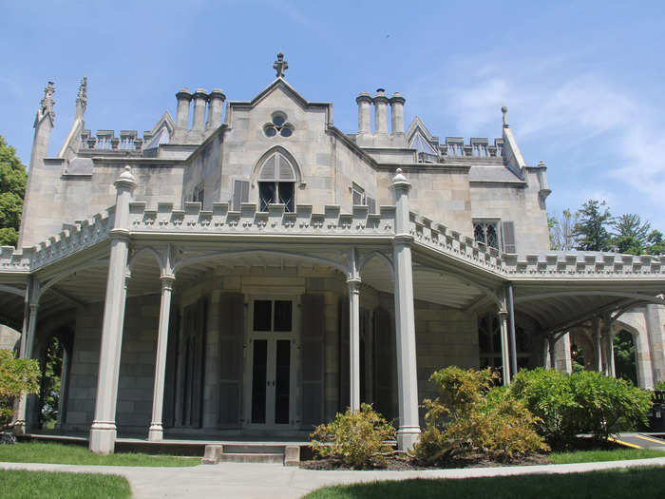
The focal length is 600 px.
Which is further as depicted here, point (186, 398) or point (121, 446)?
point (186, 398)

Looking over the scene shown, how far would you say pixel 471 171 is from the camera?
27.4 m

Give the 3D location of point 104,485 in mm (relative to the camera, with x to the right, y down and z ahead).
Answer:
(-3221, 3335, 8469)

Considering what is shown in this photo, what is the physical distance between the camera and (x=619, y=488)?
7.89 m

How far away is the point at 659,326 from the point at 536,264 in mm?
12046

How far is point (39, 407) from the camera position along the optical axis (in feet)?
86.2

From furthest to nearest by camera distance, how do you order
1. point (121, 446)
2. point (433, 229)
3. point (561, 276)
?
1. point (561, 276)
2. point (433, 229)
3. point (121, 446)

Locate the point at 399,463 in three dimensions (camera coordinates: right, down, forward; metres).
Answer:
(1.36, 4.33, 12.12)

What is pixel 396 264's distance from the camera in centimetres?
1499

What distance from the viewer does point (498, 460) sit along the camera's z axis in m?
12.1

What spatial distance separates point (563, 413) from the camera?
13539 mm

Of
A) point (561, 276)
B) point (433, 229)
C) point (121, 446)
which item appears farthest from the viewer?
point (561, 276)

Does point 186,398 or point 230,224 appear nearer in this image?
point 230,224

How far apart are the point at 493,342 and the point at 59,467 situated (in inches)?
679

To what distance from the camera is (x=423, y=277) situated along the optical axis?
1836 cm

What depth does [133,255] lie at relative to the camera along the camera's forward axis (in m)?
15.2

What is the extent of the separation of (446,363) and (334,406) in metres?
6.02

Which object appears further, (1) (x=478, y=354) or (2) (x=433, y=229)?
(1) (x=478, y=354)

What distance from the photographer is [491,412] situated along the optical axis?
41.2 feet

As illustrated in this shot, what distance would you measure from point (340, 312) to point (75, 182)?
14.1m

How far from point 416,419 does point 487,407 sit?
1682mm

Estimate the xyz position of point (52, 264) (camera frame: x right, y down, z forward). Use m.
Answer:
(-8.31, 0.45, 17.78)

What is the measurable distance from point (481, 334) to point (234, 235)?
1278cm
